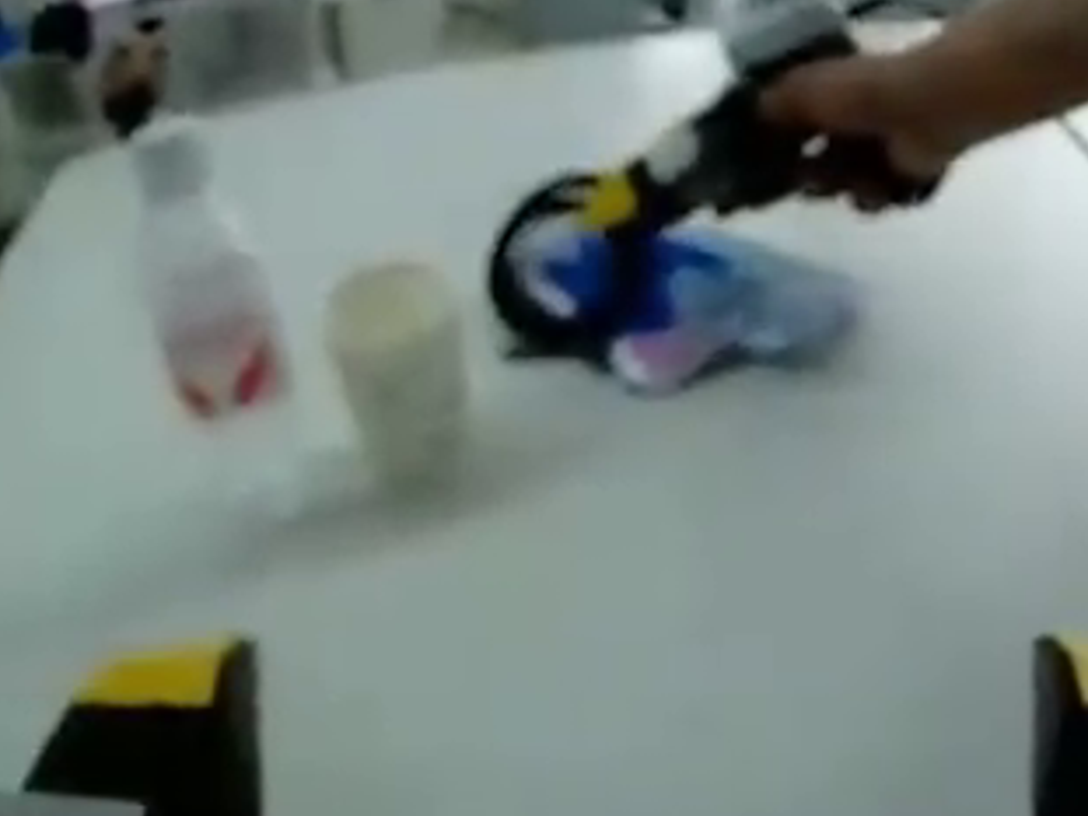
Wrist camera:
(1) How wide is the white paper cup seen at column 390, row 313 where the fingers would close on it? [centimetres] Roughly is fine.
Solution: 5 cm
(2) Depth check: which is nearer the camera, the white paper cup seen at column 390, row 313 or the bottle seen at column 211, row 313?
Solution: the bottle
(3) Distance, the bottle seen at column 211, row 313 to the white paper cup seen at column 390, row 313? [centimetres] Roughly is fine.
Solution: 8 cm
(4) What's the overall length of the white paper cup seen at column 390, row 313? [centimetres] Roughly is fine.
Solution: 10 cm
